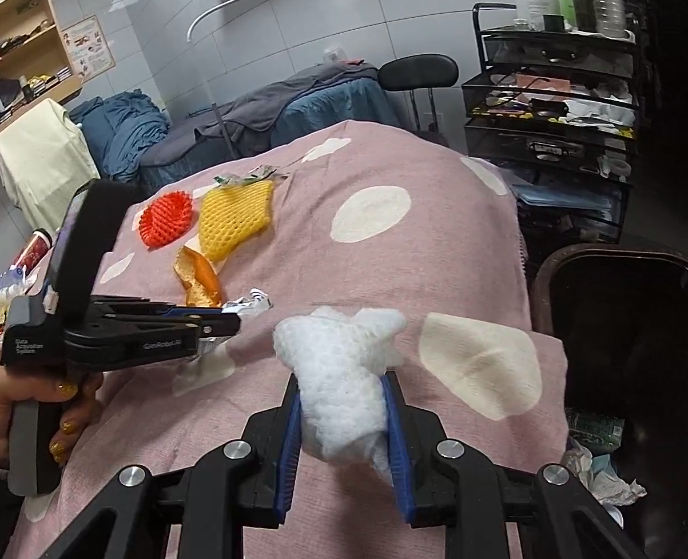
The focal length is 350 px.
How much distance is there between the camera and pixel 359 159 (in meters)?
0.36

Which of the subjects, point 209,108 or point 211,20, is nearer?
point 211,20

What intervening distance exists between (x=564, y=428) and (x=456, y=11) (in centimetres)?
130.1

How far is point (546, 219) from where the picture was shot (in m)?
0.59

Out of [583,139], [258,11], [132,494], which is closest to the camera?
[132,494]

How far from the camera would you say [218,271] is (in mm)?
351

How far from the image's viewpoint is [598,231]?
0.55m

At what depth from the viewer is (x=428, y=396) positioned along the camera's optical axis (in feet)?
0.47

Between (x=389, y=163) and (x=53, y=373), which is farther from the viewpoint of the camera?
(x=389, y=163)

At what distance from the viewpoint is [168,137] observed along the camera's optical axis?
1.68 metres

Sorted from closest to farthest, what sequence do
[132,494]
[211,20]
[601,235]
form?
[132,494] < [601,235] < [211,20]

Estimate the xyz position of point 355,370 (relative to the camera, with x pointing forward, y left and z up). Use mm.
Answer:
(108, -4, -29)

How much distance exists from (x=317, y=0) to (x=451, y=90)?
73.2 centimetres

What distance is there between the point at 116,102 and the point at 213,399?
109.80 inches

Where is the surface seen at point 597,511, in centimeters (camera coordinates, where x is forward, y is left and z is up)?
(4.8, -5.5, -4.9)

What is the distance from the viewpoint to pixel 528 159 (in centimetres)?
54.0

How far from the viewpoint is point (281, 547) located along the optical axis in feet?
0.35

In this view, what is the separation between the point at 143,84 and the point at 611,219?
129.84 inches

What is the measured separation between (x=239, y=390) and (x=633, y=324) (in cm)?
38.6

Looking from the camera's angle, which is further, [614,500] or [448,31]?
[448,31]

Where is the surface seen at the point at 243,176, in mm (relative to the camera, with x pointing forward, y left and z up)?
(400, 120, 124)

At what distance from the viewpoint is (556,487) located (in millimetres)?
58

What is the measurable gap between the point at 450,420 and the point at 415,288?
85mm
